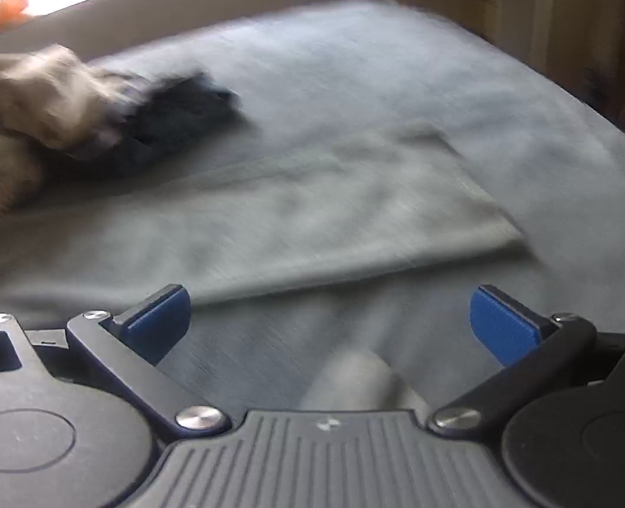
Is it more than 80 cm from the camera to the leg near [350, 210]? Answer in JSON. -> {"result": false}
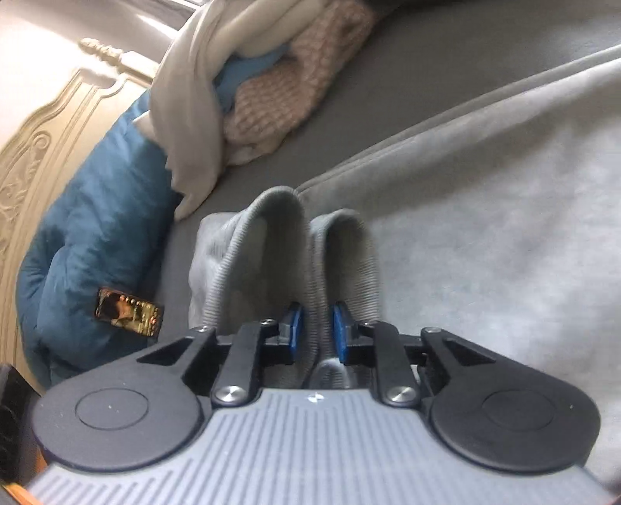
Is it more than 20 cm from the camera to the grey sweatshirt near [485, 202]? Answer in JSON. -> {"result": false}
